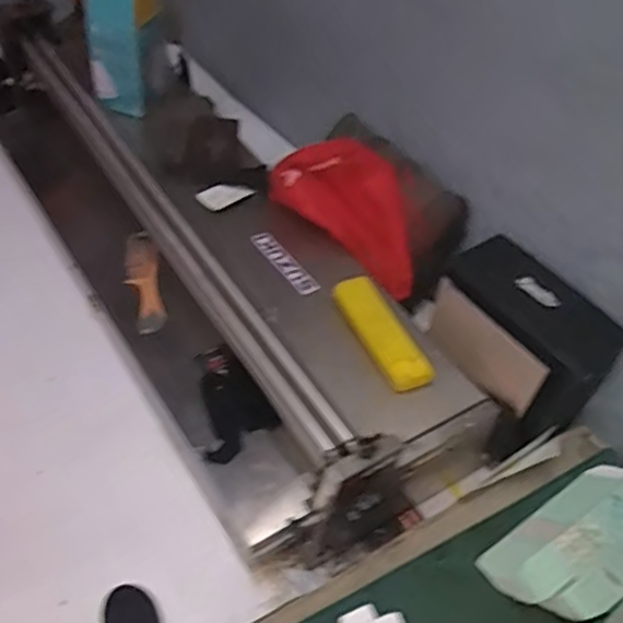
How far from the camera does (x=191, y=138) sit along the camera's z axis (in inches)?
42.52

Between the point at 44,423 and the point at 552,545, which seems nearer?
the point at 552,545

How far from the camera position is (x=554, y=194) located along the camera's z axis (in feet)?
2.944

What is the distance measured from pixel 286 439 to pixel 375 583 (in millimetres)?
210

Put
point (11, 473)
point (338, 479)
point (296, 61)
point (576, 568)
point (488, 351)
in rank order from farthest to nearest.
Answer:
point (296, 61), point (488, 351), point (11, 473), point (576, 568), point (338, 479)

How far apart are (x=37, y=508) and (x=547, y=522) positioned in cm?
70.4

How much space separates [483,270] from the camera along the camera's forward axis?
2.984 feet

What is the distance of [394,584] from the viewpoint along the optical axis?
78.9cm

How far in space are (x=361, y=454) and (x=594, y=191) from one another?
455mm

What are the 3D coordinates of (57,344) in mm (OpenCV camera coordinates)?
(-415, 54, 1033)

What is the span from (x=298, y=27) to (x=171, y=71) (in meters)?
0.411

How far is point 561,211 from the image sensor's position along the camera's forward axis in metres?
0.892

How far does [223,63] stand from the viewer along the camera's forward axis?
151.4 centimetres

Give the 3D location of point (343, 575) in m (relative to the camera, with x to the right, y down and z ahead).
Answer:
(0.040, 0.326, 0.788)

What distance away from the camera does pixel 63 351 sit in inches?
40.31

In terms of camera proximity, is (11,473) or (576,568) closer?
(576,568)

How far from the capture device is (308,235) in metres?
1.009

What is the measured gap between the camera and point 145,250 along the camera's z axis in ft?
3.512

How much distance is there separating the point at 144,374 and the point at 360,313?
344mm

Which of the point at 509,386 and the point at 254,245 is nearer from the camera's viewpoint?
the point at 254,245

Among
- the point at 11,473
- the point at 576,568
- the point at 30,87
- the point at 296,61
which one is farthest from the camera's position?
the point at 296,61

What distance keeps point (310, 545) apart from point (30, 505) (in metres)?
0.409

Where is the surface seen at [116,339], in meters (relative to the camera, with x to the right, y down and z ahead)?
(-0.312, 0.045, 1.020)
